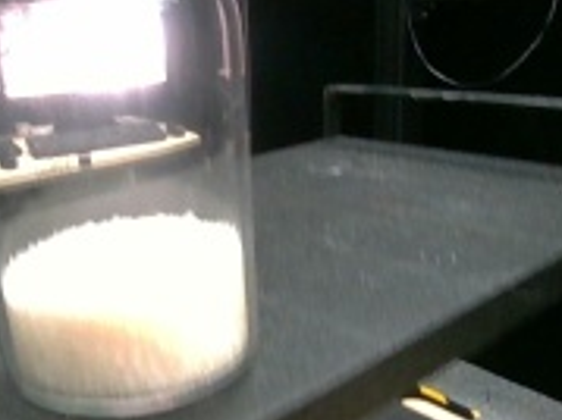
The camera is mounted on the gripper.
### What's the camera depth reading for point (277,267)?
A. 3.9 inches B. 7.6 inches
B.

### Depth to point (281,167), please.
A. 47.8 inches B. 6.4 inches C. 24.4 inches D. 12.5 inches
D.

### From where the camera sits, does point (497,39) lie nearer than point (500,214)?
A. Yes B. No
B.

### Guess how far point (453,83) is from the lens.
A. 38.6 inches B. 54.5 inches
B.

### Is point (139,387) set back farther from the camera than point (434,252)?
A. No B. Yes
A.

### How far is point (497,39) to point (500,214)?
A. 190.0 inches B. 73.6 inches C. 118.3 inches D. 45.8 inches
D.

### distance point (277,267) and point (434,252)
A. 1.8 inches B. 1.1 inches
A.

